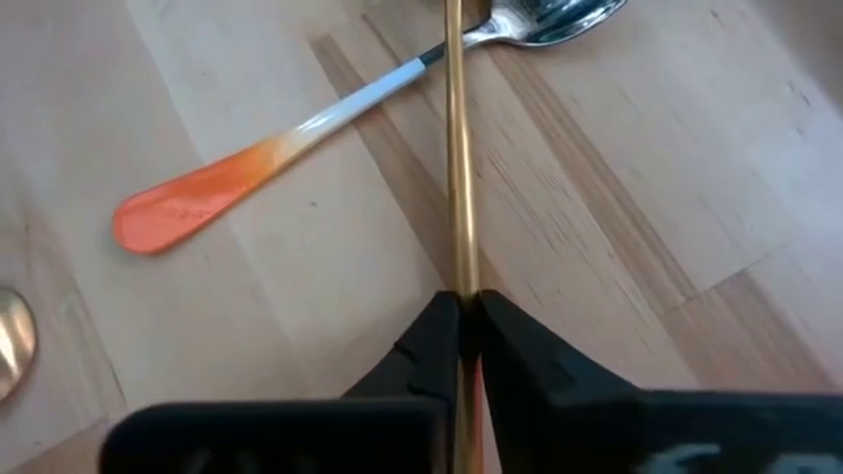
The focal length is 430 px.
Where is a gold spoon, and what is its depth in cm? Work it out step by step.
Position in the image: (19, 337)
Endpoints: (18, 295), (18, 385)
Size in the image = 385 - 295 = 90 px
Physical size ≈ 2.5 cm
Distance from the camera = focal length × physical size / size in the image = 430 × 2.5 / 90 = 11.9 cm
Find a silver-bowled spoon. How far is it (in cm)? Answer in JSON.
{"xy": [167, 211], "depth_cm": 11.9}
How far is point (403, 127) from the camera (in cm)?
12.2
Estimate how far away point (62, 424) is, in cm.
11.6
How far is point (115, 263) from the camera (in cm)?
12.1
